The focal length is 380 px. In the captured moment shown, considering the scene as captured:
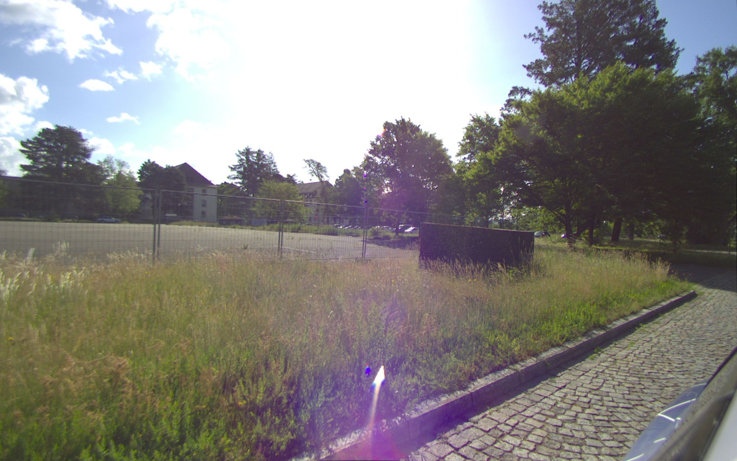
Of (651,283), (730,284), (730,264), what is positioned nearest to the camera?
(651,283)

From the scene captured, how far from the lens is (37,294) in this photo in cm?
517

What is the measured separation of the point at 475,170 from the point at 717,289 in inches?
623

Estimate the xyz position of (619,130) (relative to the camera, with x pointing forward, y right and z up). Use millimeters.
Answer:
(20046, 13469, 4826)

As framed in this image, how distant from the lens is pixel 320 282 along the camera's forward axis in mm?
6282

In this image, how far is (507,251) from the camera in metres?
9.26

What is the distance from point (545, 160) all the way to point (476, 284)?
18477 millimetres

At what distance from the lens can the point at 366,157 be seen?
38614mm

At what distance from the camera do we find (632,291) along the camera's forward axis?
8072mm

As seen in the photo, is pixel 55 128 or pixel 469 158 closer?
pixel 469 158

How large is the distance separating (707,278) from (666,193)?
12464 millimetres

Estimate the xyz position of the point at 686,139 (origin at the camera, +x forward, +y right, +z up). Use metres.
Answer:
(19.78, 16.79, 4.34)

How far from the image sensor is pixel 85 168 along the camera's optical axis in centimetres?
7440

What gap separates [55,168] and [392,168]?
237 ft

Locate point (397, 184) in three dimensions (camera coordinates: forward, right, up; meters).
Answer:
(33.83, 2.98, 3.51)

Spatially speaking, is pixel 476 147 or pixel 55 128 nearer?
pixel 476 147

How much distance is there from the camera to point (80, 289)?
15.3ft

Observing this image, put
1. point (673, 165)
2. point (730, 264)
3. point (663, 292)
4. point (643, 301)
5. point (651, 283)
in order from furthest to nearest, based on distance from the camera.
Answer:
point (673, 165) → point (730, 264) → point (651, 283) → point (663, 292) → point (643, 301)

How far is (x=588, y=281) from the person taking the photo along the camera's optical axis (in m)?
7.95

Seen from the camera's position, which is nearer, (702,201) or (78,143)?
(702,201)

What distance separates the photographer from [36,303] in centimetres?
478

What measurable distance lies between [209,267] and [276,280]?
5.26ft

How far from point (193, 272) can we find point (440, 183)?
2472cm
